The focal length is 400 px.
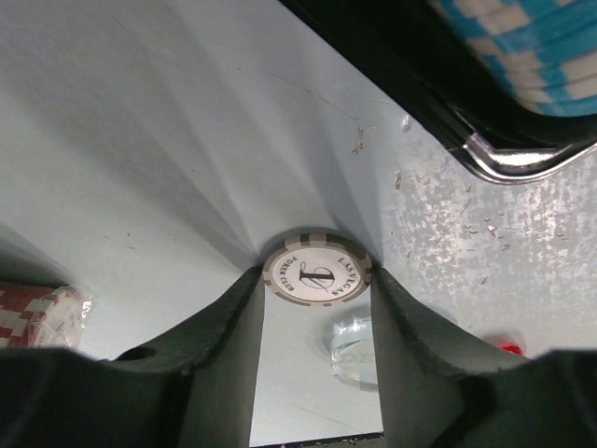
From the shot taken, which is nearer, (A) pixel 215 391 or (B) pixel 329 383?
(A) pixel 215 391

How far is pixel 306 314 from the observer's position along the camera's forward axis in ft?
0.562

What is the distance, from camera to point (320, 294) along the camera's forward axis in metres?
0.150

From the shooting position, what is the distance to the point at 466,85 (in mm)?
59

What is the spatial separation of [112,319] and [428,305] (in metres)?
0.137

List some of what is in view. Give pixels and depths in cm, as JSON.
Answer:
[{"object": "grey chip", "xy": [316, 271], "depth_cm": 14.2}]

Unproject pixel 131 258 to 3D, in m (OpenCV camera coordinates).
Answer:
(-0.060, 0.012, 0.149)

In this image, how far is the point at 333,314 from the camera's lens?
6.70 inches

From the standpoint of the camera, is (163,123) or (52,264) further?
(52,264)

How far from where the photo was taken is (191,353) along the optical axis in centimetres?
7.2

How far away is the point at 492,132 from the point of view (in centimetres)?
6.3

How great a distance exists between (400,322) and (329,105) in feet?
0.179

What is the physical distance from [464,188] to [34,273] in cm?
15.7

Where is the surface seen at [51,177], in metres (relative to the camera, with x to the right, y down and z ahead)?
(-0.072, -0.014, 0.122)

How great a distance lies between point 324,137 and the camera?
0.106 metres

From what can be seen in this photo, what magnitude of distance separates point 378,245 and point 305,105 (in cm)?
5.8

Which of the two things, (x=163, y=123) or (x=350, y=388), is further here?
(x=350, y=388)

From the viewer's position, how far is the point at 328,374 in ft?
0.704
